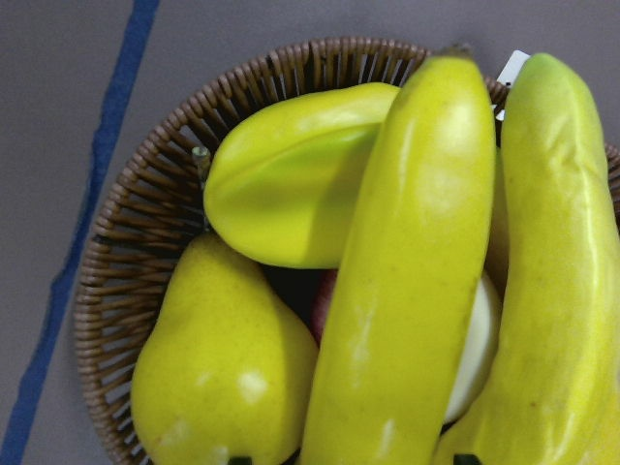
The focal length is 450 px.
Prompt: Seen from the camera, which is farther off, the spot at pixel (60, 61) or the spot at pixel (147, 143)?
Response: spot at pixel (60, 61)

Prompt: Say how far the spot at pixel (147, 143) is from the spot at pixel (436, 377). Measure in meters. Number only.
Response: 0.125

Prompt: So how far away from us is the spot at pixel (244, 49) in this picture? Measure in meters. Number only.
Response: 0.207

